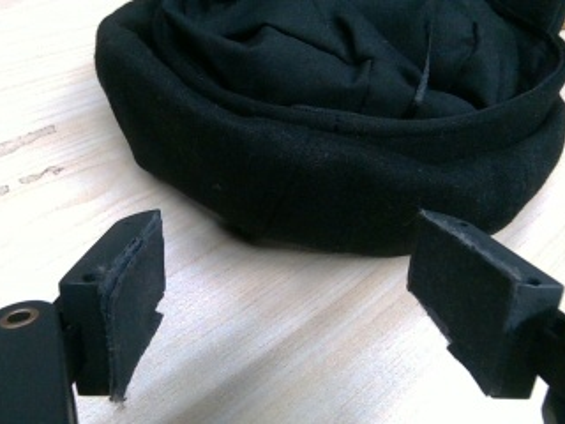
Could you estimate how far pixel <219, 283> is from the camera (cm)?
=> 15.3
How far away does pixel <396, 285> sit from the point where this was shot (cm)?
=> 16.6
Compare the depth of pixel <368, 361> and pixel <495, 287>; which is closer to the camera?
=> pixel <495, 287>
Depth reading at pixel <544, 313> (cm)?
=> 7.1
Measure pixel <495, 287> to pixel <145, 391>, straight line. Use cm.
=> 11.1
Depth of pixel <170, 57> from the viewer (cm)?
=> 15.4
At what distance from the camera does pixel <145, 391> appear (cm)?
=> 12.6
